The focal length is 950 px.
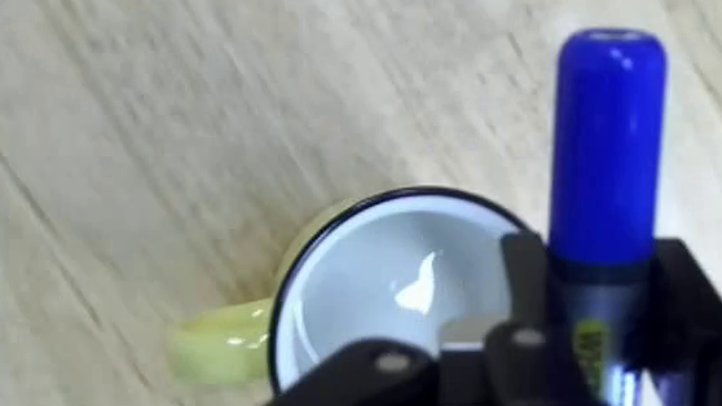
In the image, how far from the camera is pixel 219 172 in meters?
0.36

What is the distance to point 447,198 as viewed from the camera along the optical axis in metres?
0.29

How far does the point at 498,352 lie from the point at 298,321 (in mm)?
165

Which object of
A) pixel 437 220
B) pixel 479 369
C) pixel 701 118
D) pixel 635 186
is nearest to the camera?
pixel 479 369

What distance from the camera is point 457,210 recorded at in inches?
11.40

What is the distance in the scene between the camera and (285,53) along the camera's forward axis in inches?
14.24

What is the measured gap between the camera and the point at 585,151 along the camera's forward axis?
15.4 centimetres

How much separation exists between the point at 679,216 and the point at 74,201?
24.0 centimetres

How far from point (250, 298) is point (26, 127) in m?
0.10

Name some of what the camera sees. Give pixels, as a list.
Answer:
- mug (396, 290)

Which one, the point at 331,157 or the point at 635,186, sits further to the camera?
the point at 331,157

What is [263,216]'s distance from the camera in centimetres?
36.5

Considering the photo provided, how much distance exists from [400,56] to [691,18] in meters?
0.12

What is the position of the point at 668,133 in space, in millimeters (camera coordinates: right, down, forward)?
(128, -29, 386)

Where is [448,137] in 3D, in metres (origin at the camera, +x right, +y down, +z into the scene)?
(0.035, -0.026, 0.373)

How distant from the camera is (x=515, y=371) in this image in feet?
0.39

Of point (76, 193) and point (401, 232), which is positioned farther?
point (76, 193)

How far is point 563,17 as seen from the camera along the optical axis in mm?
376
